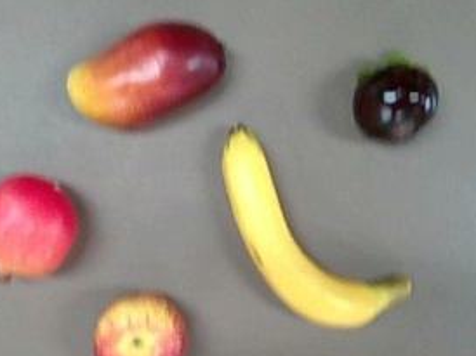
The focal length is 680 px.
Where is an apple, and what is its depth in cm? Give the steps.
Position in the image: (141, 334)
Edge pixels: (94, 340), (186, 340)
Apparent size = 186 - 94 = 92 px
Real size ≈ 7.0 cm
Depth = focal length * real size / apparent size = 680 * 7.0 / 92 = 51.7 cm
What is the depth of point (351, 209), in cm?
54.9
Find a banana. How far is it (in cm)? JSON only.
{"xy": [322, 297], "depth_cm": 52.5}
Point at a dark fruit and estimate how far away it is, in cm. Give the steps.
Position in the image: (395, 99)
Edge pixels: (363, 130), (423, 70)
Apparent size = sqrt((423 - 363)^2 + (130 - 70)^2) = 85 px
Real size ≈ 5.9 cm
Depth = focal length * real size / apparent size = 680 * 5.9 / 85 = 47.2 cm
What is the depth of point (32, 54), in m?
0.551
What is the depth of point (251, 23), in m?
0.536
